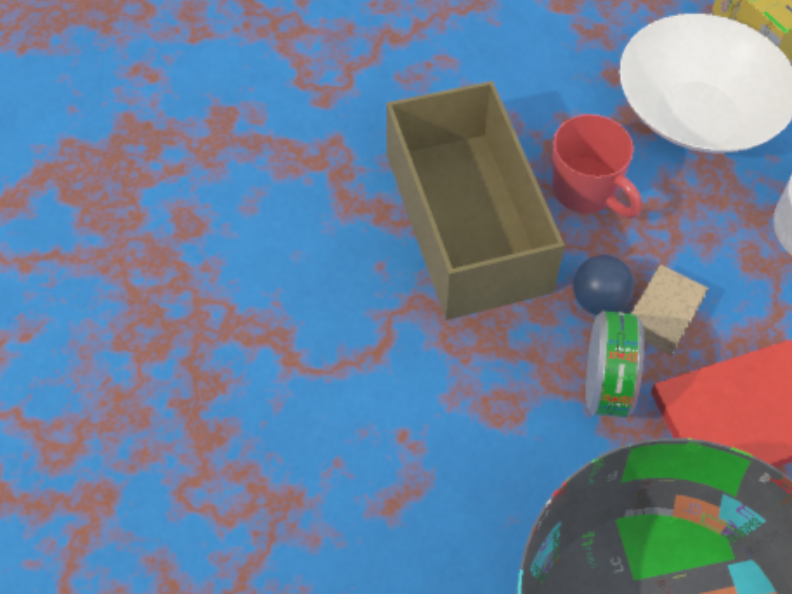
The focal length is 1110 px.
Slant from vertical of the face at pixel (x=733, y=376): 90°
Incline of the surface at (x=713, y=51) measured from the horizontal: 46°
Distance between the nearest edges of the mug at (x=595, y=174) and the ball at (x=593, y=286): 53 millimetres
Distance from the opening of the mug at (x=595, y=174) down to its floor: 56 millimetres
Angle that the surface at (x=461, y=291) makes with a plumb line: 0°
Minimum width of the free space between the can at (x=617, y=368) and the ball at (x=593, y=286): 17 millimetres
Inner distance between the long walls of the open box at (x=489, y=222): 93 millimetres
